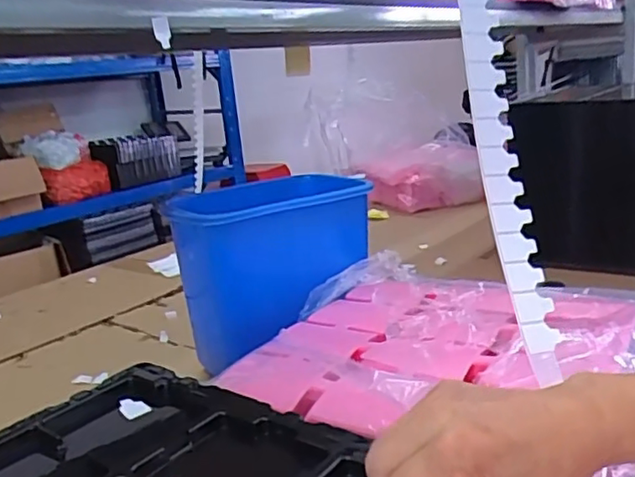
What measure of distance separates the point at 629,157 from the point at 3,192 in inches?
82.68

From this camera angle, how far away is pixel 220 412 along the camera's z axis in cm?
42.8

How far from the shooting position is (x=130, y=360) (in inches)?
37.15

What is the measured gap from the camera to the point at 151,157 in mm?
2772

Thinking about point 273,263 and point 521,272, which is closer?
point 521,272

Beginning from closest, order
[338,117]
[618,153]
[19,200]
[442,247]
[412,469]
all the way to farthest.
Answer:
[412,469]
[618,153]
[442,247]
[338,117]
[19,200]

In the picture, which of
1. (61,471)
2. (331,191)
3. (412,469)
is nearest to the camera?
(412,469)

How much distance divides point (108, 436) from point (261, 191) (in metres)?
0.480

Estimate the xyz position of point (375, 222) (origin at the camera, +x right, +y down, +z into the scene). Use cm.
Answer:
(14.0, -3.8, 148.6)

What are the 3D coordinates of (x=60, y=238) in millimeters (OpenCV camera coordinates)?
(-1081, 2, 2581)

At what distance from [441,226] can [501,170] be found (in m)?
1.012

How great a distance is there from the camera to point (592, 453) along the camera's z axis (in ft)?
0.893

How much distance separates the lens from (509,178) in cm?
41.4

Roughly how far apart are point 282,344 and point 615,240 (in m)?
0.724

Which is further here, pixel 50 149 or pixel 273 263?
pixel 50 149

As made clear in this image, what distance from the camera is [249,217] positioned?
2.273 feet

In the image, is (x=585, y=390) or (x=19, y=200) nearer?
(x=585, y=390)

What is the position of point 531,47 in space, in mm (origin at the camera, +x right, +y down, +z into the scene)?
(687, -612, 1965)

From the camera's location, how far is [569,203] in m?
1.008

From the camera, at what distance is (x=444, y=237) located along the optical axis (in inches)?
51.41

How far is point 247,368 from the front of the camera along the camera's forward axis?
529 mm

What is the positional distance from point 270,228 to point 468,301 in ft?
0.789

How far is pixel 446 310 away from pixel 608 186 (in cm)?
54.0
